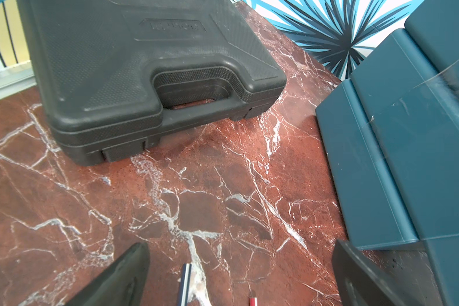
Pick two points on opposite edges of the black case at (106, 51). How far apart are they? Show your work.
Actual size ≈ 22.9 cm
Edges: (34, 71), (240, 15)
Size in the image = √((240 - 34)² + (71 - 15)²) = 213 px
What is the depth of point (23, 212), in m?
0.142
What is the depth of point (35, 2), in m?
0.154
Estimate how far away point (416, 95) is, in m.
0.188
